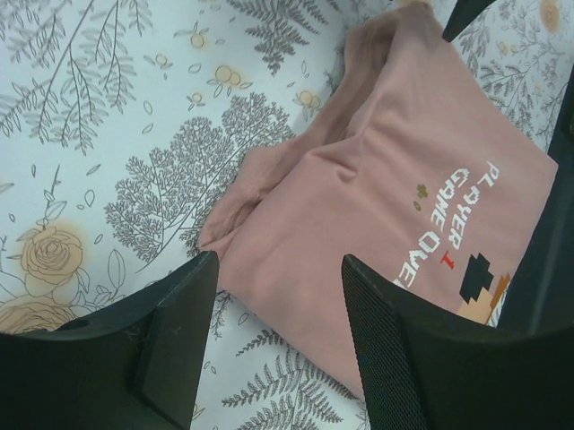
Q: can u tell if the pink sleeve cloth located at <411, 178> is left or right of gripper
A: Pretty sure it's right.
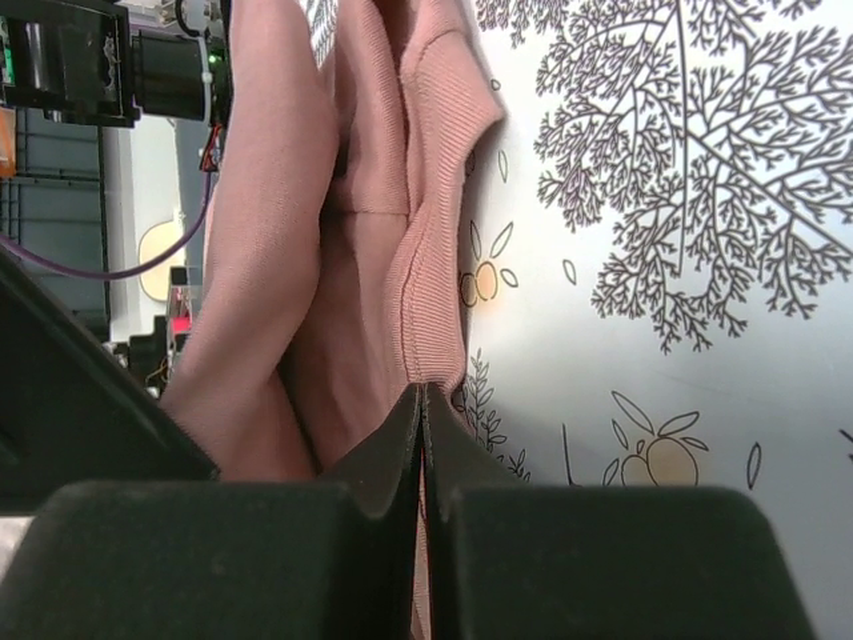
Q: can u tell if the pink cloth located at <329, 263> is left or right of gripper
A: Pretty sure it's left.
